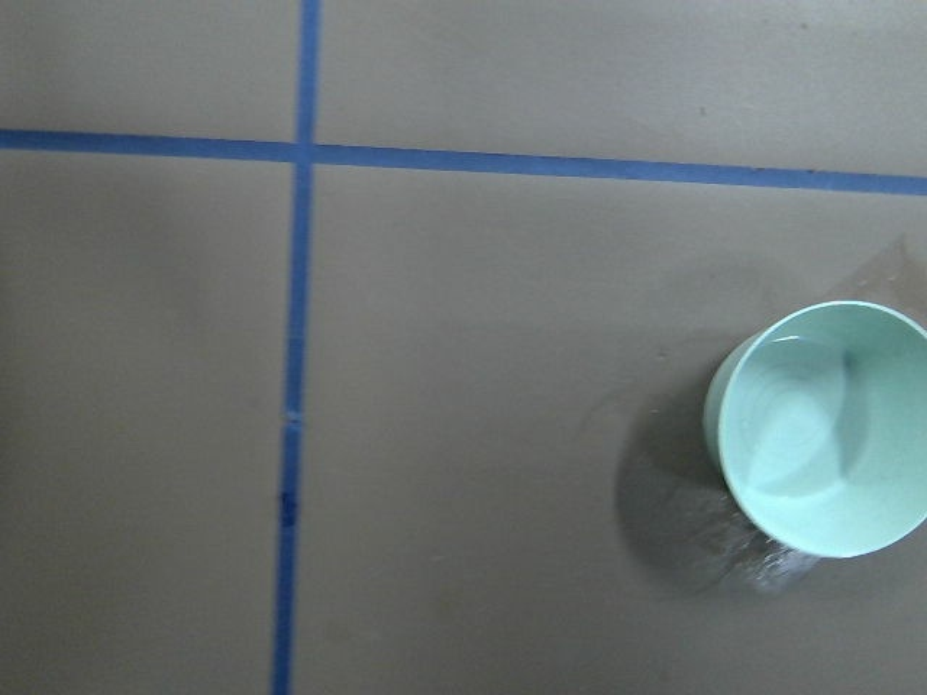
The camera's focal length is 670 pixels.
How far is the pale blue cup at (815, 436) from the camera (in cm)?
32.6
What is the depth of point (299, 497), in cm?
34.3
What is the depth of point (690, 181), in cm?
35.2
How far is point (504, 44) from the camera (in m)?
0.344
